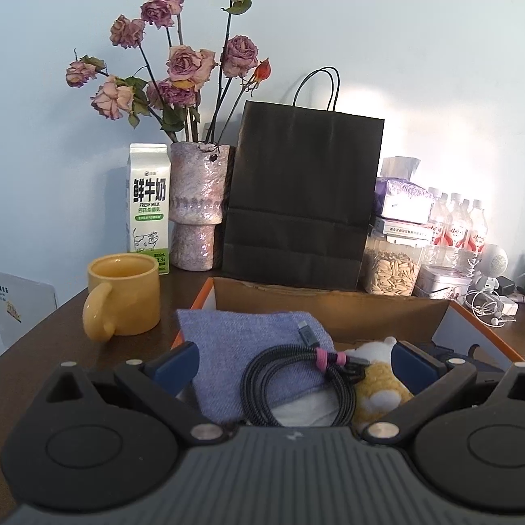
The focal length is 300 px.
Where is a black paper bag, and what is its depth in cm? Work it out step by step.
Pixel: (305, 168)
Opposite edges: (231, 187), (372, 207)
Span in pixels = sqrt((372 - 231)**2 + (207 - 187)**2) = 142 px
Actual span ~ 25.0 cm
Distance from the camera = focal length * actual span / span in pixels = 300 * 25.0 / 142 = 52.8 cm
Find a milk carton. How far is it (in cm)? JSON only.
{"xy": [148, 179], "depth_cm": 44.1}
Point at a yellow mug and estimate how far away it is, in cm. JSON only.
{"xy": [123, 301], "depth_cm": 29.9}
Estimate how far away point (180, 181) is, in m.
0.486
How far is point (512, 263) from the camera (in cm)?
67.4
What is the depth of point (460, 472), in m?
0.041
